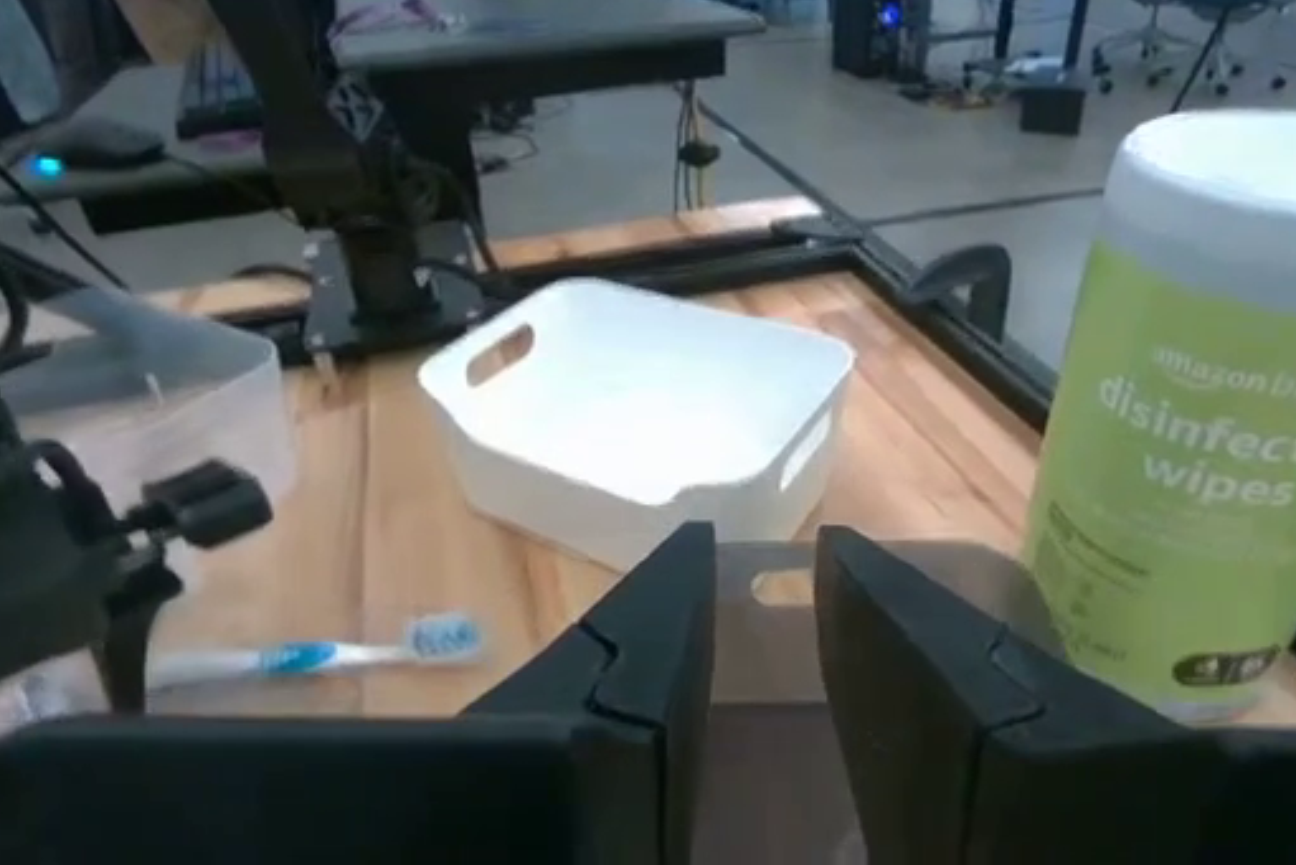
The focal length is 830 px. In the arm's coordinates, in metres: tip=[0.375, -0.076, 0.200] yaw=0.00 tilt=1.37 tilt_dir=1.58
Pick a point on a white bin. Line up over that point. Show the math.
White bin: at (655, 422)
Spot straight below the gripper: below the image
Error right in the image ≈ -0.050 m
Error up in the image ≈ 0.337 m
Image right, in the arm's axes = (cos(yaw), sin(yaw)) = (cos(0.00), sin(0.00)) = (1.000, 0.000)
Image up, in the arm's axes = (-sin(yaw), cos(yaw)) = (0.000, 1.000)
Move = error right × image right + error up × image up = -0.050 × (1.000, 0.000) + 0.337 × (0.000, 1.000) = (-0.050, 0.337) m
Target = tip + move = (0.375, -0.076) + (-0.050, 0.337) = (0.325, 0.261) m
Distance to move = √((-0.050)² + 0.337²) = 0.341 m
Lined up to begin with (within 0.02 m)? 0.341 ≥ 0.02, so no
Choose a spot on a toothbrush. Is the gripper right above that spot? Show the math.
Toothbrush: at (442, 635)
Spot straight below the gripper: below the image
Error right in the image ≈ -0.133 m
Error up in the image ≈ 0.167 m
Image right, in the arm's axes = (cos(yaw), sin(yaw)) = (cos(0.00), sin(0.00)) = (1.000, 0.000)
Image up, in the arm's axes = (-sin(yaw), cos(yaw)) = (0.000, 1.000)
Move = error right × image right + error up × image up = -0.133 × (1.000, 0.000) + 0.167 × (0.000, 1.000) = (-0.133, 0.167) m
Target = tip + move = (0.375, -0.076) + (-0.133, 0.167) = (0.242, 0.091) m
Distance to move = √((-0.133)² + 0.167²) = 0.213 m
Lined up (within 0.02 m)? 0.213 ≥ 0.02, so no
